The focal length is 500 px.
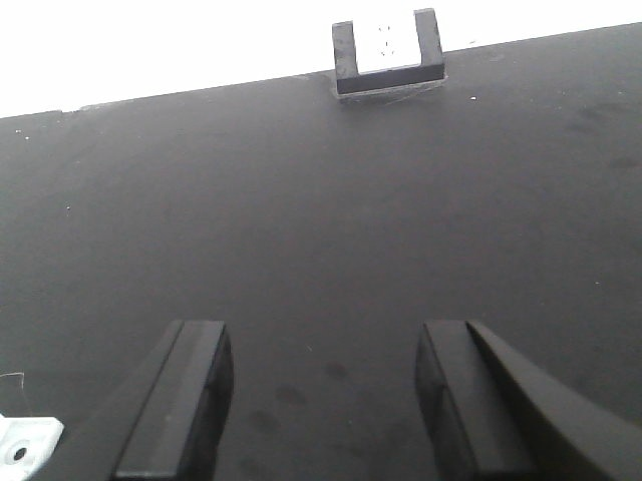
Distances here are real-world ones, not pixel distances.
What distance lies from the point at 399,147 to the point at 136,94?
45.9 cm

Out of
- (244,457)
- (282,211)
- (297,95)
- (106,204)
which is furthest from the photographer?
(297,95)

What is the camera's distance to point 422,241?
44.8 cm

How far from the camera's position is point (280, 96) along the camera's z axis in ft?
2.363

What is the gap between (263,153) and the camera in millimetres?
610

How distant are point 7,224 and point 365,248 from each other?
424 millimetres

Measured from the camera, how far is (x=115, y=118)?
0.751 m

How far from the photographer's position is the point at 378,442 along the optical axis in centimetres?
31.9

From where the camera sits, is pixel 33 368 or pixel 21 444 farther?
pixel 33 368

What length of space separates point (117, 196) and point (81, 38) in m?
0.305

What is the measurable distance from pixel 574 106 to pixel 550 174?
0.138m

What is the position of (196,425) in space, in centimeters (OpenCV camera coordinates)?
(-2.1, 3.4, 8.4)

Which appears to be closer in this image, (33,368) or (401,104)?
(33,368)

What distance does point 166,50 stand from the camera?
74.7 cm

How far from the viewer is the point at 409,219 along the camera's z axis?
1.553ft

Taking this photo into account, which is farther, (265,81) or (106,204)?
(265,81)

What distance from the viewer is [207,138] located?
2.169 feet

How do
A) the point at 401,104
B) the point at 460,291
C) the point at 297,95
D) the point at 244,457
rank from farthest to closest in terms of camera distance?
the point at 297,95
the point at 401,104
the point at 460,291
the point at 244,457

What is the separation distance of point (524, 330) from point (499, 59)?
46.1 cm

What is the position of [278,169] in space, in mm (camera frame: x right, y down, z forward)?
(-51, -64, 577)

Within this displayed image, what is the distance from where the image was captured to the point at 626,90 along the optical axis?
58.1 centimetres

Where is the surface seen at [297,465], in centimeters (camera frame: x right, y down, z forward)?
(-1.6, 15.2, 31.6)

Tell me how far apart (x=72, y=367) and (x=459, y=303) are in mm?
315
